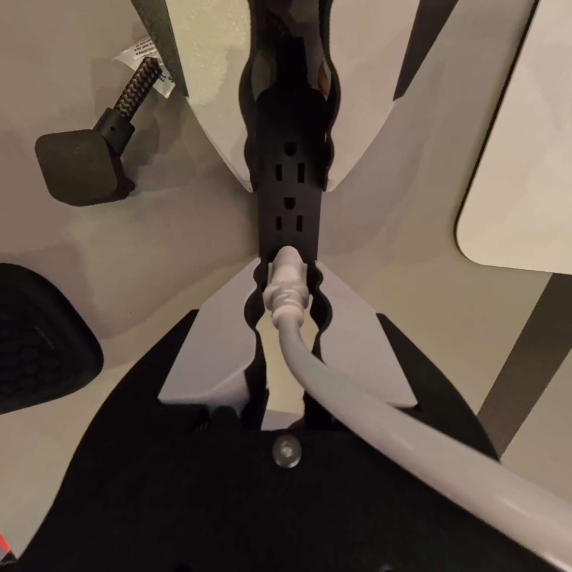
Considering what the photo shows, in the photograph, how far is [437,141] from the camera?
0.151 meters

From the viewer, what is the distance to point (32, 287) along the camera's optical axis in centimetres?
18.6

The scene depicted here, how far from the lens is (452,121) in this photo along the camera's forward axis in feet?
0.481

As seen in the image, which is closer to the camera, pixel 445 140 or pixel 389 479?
pixel 389 479

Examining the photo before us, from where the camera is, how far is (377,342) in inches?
3.17

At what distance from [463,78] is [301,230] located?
126mm

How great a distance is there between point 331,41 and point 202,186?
0.373 feet

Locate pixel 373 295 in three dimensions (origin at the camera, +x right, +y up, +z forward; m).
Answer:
(0.069, -0.008, 0.191)

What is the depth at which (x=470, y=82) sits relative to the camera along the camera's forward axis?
13.9 centimetres

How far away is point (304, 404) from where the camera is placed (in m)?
0.220

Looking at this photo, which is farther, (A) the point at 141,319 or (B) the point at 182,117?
(A) the point at 141,319

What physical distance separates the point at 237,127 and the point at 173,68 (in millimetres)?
28

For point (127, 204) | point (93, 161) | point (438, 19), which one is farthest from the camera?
point (127, 204)

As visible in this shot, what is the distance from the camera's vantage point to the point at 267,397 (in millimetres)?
234

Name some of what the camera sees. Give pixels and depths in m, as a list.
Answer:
- white plug [286, 278]: 0.125 m
- strip [289, 192]: 0.141 m

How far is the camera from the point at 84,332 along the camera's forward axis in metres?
0.206

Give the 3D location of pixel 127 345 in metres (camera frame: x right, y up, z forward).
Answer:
(-0.143, -0.054, 0.216)

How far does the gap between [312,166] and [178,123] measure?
0.299 feet
